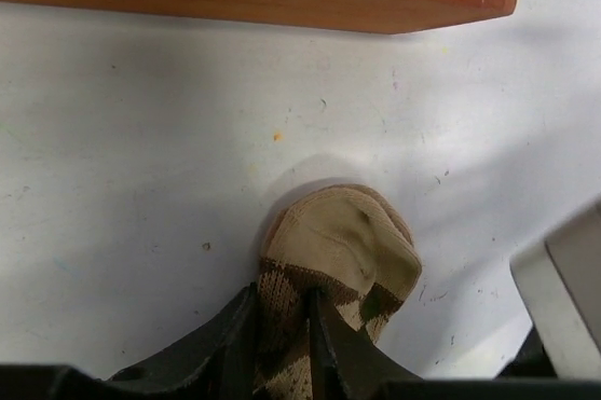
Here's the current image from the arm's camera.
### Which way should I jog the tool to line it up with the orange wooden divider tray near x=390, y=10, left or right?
Right

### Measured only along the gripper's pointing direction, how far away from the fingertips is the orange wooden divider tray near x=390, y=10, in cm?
3.9 centimeters

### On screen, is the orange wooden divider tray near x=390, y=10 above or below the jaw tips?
Above

